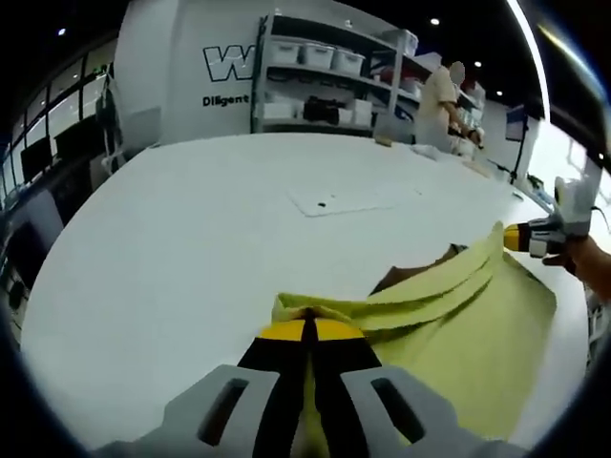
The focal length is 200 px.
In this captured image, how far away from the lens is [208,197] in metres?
0.270

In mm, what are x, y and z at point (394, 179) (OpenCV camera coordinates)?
(186, -107, 410)

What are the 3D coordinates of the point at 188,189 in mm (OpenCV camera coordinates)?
(-199, -64, 286)

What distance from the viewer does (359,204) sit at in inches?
11.36

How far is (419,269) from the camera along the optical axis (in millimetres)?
182

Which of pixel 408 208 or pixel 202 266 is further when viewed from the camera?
pixel 408 208

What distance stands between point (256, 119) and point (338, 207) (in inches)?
84.93

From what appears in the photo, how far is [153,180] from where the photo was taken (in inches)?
12.26

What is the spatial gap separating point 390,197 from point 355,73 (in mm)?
1954

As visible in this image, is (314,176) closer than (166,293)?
No

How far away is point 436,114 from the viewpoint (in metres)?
1.076

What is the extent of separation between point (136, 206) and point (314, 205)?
0.931 feet

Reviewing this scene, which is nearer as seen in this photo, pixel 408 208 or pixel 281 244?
pixel 281 244

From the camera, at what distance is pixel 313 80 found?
1992 millimetres

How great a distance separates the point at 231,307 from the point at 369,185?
0.313 metres

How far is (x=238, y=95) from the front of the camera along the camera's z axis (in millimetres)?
1792

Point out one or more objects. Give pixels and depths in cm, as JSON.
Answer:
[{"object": "yellow garment", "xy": [458, 323], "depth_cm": 11.2}, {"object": "table", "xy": [172, 239], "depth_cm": 18.8}, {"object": "person", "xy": [441, 94], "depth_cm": 94.3}]

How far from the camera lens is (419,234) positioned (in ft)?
0.793
